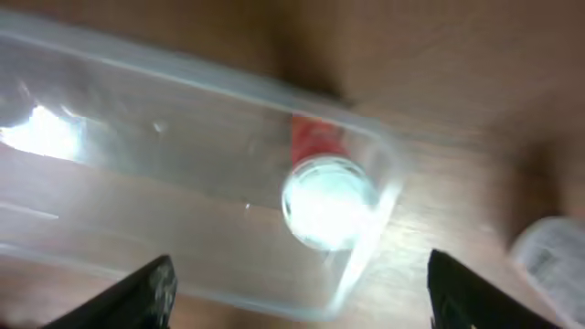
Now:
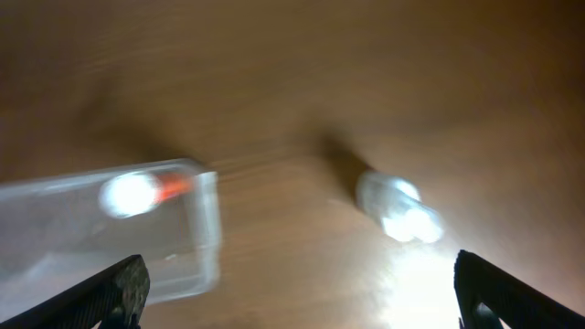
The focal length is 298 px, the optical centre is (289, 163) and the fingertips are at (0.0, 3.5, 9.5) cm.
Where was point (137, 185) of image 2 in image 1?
[338, 187]
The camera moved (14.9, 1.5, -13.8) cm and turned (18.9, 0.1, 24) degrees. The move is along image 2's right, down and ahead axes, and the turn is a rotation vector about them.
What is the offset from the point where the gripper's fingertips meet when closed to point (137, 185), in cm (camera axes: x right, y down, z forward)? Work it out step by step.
Same point in image 1: (338, 187)
Lens distortion: small
With the camera's turn undone = (338, 187) rotated by (-18.9, -0.1, -24) degrees = (368, 265)
Shift in x = 368 − 137 = 231 px
Pixels from centre = 368 − 289 = 79 px
Depth = (focal length × move right − pixels from centre × move ahead) / shift = (298 × 14.9 − 79 × (-13.8)) / 231 = (4440.2 − (-1090.2)) / 231 = 5530.4 / 231 = 23.9 cm
Right of the camera = (x − centre x) × depth / focal length = (137 − 289) × 23.9 / 298 = -12.2 cm
Down from the camera = (y − centre y) × depth / focal length = (185 − 163) × 23.9 / 298 = 1.8 cm
From the fingertips = (right, down, depth) − fingertips = (-12.2, 1.8, 23.9) − (0.0, 3.5, 9.5) = (-12.2, -1.7, 14.4) cm
Would the fingertips close on that exact spot? no
